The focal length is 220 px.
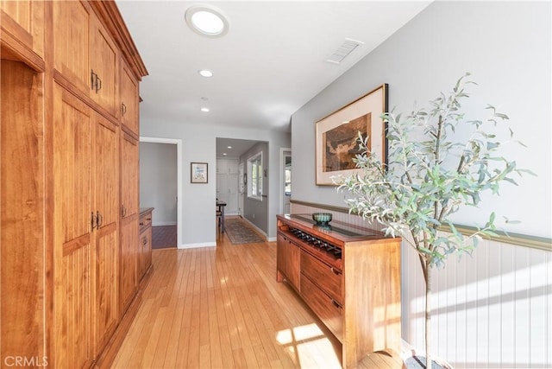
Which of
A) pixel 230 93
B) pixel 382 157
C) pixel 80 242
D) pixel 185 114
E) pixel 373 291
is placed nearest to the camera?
pixel 80 242

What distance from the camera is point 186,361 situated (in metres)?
1.58

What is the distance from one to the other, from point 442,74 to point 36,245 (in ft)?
7.90

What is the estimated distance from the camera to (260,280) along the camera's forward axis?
2947mm

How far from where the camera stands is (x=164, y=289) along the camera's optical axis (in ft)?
8.75

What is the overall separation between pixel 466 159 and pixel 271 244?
4084mm

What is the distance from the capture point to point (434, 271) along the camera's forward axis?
1.49 m

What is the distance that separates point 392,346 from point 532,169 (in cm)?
142

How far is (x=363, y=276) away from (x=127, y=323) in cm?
200

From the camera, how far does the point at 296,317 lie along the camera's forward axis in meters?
2.13

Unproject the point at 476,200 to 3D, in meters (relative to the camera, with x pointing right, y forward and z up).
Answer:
(0.82, 0.89, -0.07)

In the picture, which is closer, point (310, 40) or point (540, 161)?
point (540, 161)

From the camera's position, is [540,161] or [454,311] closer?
[540,161]

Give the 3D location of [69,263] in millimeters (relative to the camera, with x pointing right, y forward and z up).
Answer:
(-1076, 1139, -409)

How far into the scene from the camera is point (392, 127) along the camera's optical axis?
119 centimetres

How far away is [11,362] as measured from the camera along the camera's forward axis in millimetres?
885

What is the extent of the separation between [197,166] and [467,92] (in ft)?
14.1

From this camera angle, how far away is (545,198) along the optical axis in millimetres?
1028

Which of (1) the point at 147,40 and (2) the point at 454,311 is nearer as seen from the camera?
(2) the point at 454,311

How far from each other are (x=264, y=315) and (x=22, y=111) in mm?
2225

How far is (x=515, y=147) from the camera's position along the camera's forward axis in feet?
3.68

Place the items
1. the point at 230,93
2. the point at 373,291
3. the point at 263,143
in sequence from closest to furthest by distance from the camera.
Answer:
the point at 373,291, the point at 230,93, the point at 263,143

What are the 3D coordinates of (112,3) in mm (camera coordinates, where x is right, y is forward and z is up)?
(-1084, 1450, 1202)
